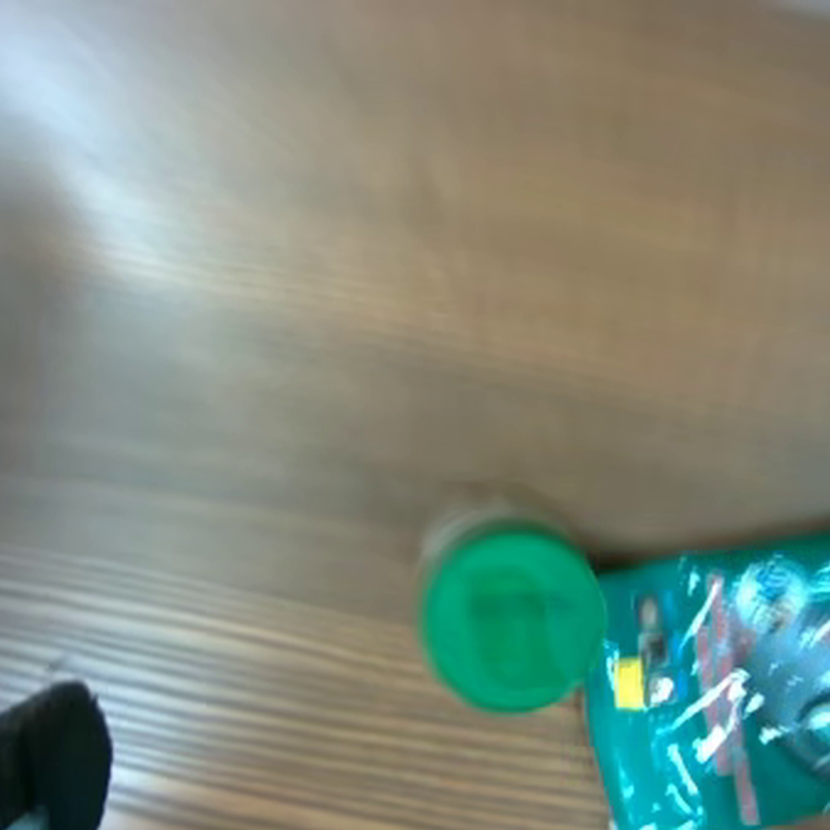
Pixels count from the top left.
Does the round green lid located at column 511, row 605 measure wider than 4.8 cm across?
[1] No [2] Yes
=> [2]
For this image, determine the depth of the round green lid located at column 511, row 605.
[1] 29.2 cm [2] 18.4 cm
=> [1]
